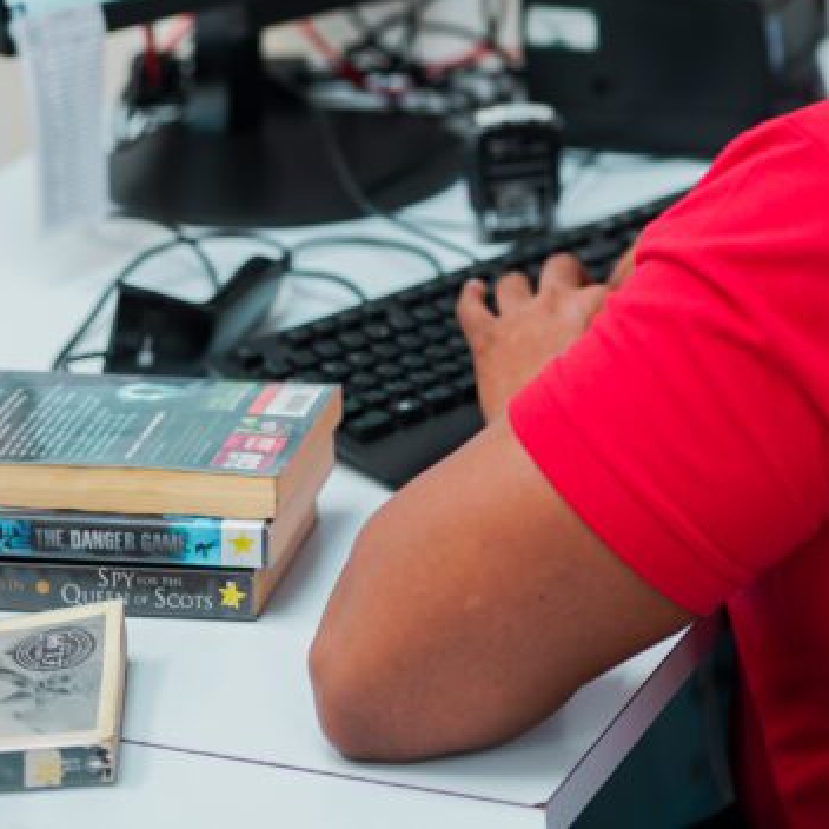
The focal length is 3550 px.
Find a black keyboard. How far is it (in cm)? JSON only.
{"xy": [420, 352], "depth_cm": 198.4}
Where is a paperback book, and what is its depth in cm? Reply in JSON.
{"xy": [88, 585], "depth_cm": 176.9}
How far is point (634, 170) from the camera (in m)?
2.317
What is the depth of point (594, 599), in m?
1.587
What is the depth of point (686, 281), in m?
1.583
